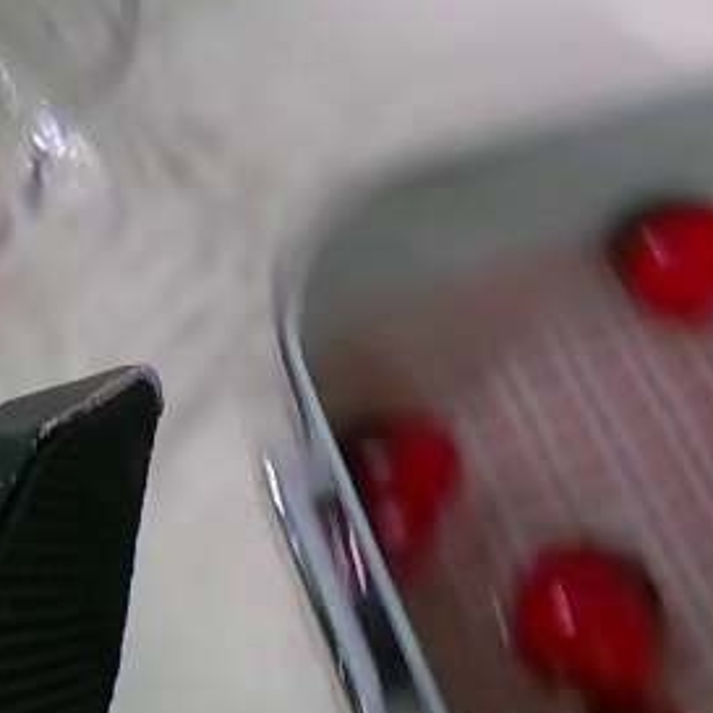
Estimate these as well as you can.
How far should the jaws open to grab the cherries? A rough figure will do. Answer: Something like 0.03 meters.
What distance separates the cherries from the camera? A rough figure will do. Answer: It's 0.20 meters away.
